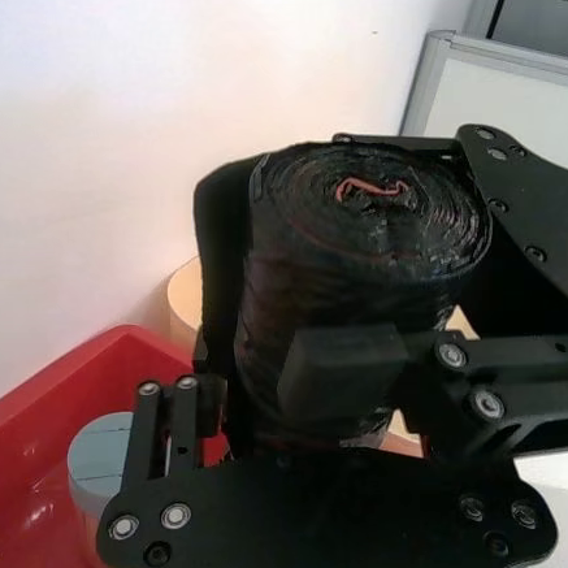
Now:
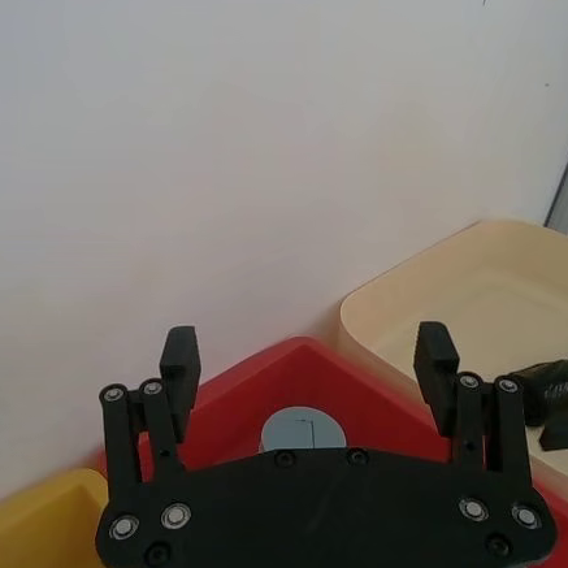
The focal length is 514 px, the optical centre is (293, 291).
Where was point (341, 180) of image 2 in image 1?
[145, 138]
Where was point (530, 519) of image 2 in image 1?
on the gripper
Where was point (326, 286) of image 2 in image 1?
[148, 264]
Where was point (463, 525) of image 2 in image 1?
on the gripper
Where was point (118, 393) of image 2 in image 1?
on the gripper
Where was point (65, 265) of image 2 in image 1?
out of view
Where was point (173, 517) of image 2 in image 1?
on the gripper
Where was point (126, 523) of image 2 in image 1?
on the gripper
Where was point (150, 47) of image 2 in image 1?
out of view
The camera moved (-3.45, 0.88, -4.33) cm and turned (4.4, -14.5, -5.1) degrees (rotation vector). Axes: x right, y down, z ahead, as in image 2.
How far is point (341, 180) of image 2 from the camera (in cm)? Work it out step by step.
In image 1: (145, 138)
Lens distortion: small
With the camera's turn undone = (145, 138) rotated by (-4.4, 14.5, 5.1) degrees = (292, 179)
Parallax in x = 292 - 341 = -49 px
Pixels from centre = 292 - 293 = -1 px
Depth = (focal length · move right - pixels from centre · move ahead) / parallax = (514 · (-3.45) - (-1) · (-4.33)) / (-49) = (-1773.3 - 4.33) / (-49) = -1777.63 / (-49) = 36.3 cm
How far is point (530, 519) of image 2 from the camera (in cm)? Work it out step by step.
In image 1: it moves with the camera, so can't triangulate
Depth by eye ≈ 10.8 cm
